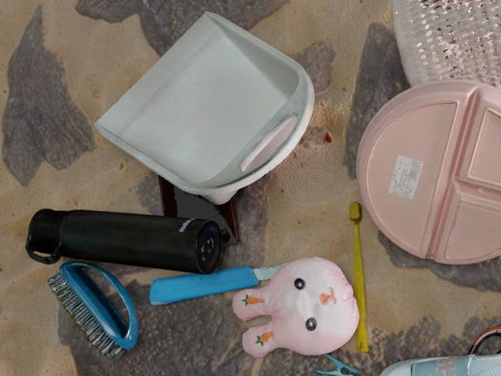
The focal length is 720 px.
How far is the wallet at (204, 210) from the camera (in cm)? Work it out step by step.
Edges: (159, 177), (239, 242)
Actual size across the view: about 13.4 cm
Apparent size = sqrt((239 - 159)^2 + (242 - 177)^2) = 103 px
Distance = focal length * actual size / apparent size = 720 * 13.4 / 103 = 93.7 cm
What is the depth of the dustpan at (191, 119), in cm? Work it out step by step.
Edges: (159, 176), (283, 52)
Actual size across the view: about 21.1 cm
Apparent size = sqrt((283 - 159)^2 + (176 - 52)^2) = 175 px
Distance = focal length * actual size / apparent size = 720 * 21.1 / 175 = 86.8 cm
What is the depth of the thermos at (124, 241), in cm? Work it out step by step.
Edges: (27, 232), (223, 245)
Actual size across the view: about 24.5 cm
Apparent size = sqrt((223 - 27)^2 + (245 - 232)^2) = 196 px
Distance = focal length * actual size / apparent size = 720 * 24.5 / 196 = 90.0 cm
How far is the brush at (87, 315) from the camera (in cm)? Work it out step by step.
Edges: (65, 262), (132, 348)
Actual size across the view: about 14.0 cm
Apparent size = sqrt((132 - 65)^2 + (348 - 262)^2) = 109 px
Distance = focal length * actual size / apparent size = 720 * 14.0 / 109 = 92.5 cm
